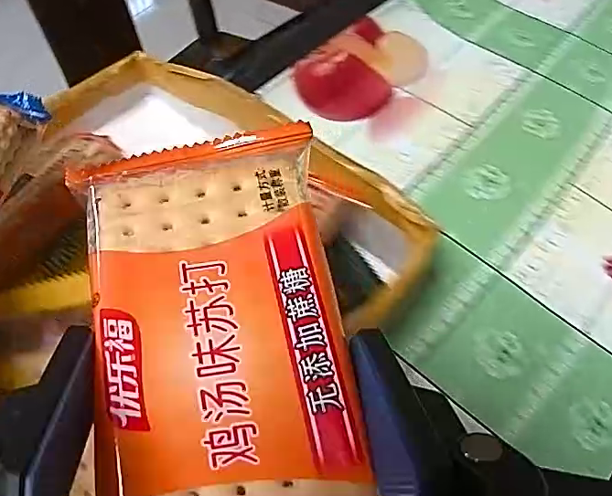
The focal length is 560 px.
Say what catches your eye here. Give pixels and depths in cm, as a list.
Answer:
- yellow tray (414, 256): 18.9 cm
- worktop (552, 233): 23.7 cm
- orange cracker pack (231, 379): 10.7 cm

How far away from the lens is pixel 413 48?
1.040ft

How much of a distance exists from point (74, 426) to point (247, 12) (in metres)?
1.78

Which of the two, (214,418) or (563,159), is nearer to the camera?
(214,418)

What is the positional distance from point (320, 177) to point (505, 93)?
14.5cm

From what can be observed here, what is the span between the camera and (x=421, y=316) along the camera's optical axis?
0.22 metres

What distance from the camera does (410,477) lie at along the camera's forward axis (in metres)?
0.08

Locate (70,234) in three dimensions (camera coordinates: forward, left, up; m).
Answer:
(0.215, 0.095, 0.004)

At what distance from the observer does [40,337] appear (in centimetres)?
18.8

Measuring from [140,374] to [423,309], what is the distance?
0.14 metres

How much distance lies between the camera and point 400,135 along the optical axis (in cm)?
27.9

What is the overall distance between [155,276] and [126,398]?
0.03m

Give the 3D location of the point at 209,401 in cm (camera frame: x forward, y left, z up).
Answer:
(10.5, 1.8, -3.0)

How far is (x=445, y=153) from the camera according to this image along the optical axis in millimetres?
270

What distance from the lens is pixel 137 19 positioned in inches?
67.50

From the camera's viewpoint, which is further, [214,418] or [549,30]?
[549,30]

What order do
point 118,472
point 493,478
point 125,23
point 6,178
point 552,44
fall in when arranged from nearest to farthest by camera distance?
point 493,478, point 118,472, point 6,178, point 552,44, point 125,23

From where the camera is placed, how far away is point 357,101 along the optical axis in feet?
0.96
